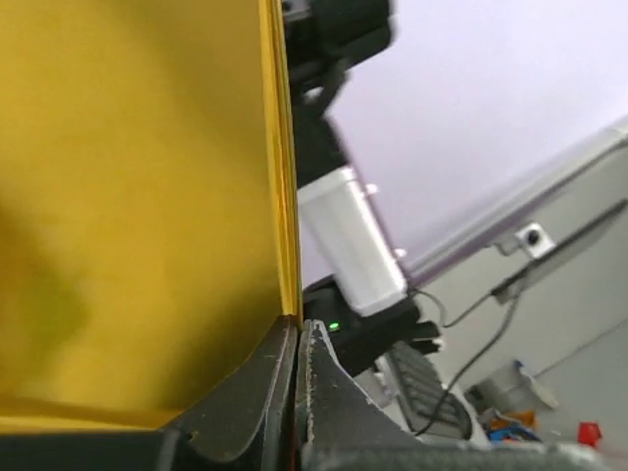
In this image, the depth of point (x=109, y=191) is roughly 0.157 m.
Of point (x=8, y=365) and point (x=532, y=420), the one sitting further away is point (x=532, y=420).
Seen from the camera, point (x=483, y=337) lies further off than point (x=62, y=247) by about 2.608 m.
